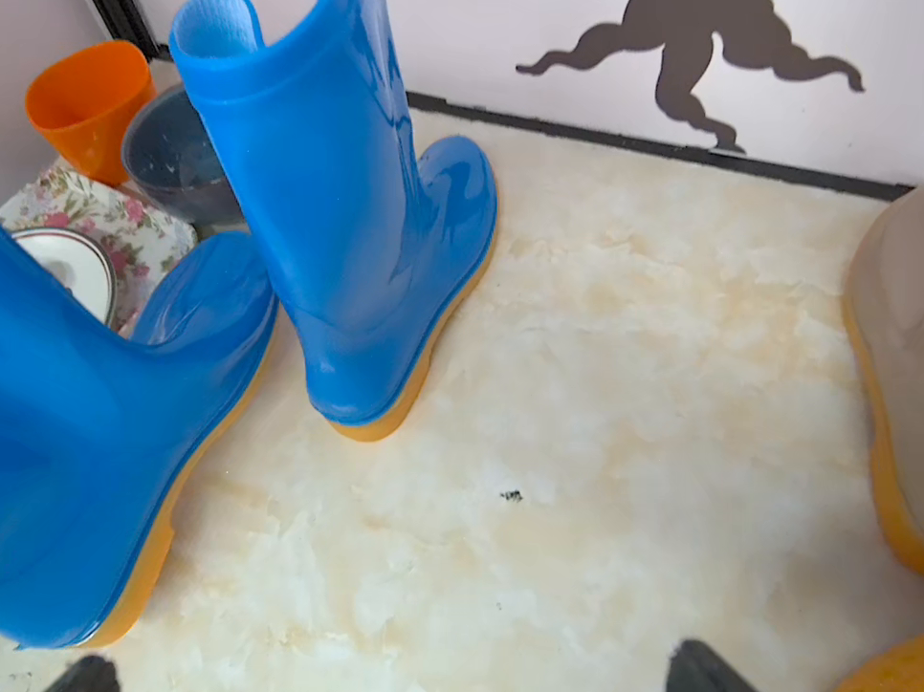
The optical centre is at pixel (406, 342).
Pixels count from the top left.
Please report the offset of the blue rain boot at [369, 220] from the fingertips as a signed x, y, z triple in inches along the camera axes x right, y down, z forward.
(-0.4, -3.6, 7.5)
